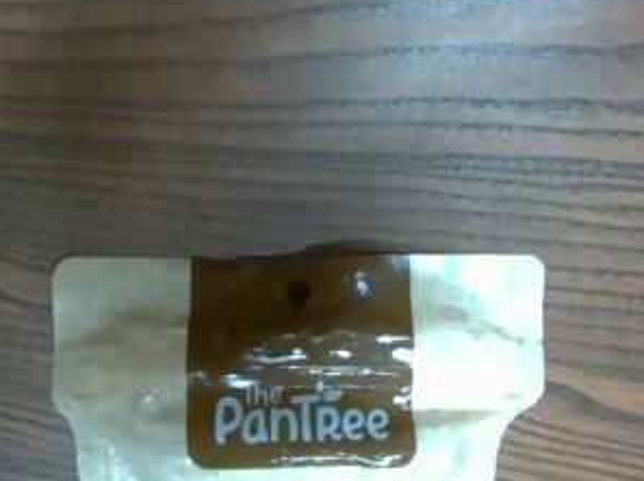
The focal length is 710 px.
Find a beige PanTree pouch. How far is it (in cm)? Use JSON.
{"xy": [293, 388], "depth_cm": 21.3}
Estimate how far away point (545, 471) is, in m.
0.25
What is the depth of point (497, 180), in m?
0.22
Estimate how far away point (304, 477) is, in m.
0.21
